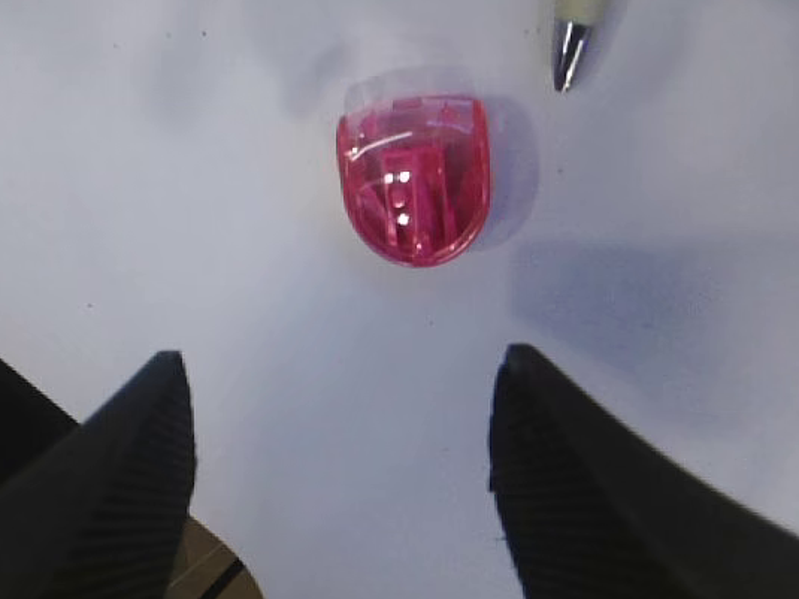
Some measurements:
Input: wrist cam says up or down from the gripper axis for the pink translucent pencil sharpener at (411, 153)?
Options: down | up
Output: up
Input: quick check: the pink translucent pencil sharpener at (411, 153) left or right of the tool tip
Options: right | left
Output: right
Input: What is the forward (approach-axis) distance from the jaw tips to the pink translucent pencil sharpener at (411, 153)?
Options: 12.1 centimetres | 6.5 centimetres
Output: 6.5 centimetres
